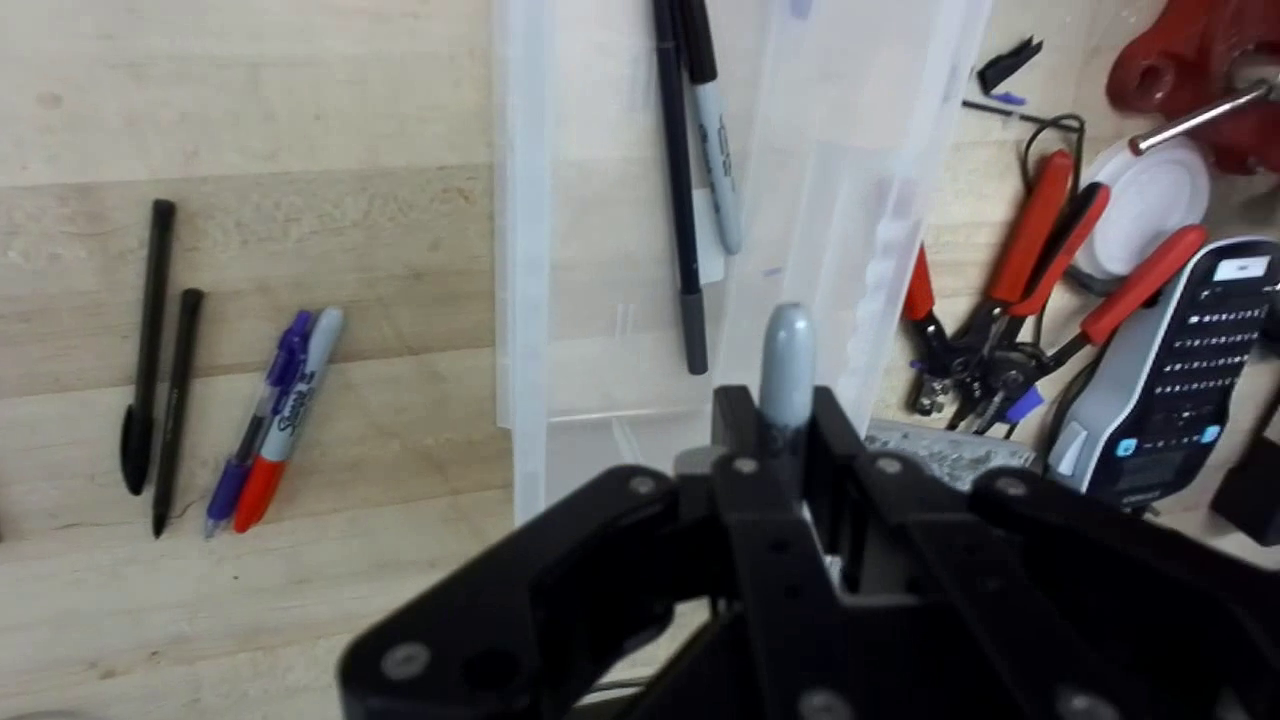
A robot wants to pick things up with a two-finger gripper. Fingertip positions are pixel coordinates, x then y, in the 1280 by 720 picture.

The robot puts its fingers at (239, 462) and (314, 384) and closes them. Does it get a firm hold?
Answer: No

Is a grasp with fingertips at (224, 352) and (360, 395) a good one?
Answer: Yes

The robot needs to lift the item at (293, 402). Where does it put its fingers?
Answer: [[211, 406], [336, 440]]

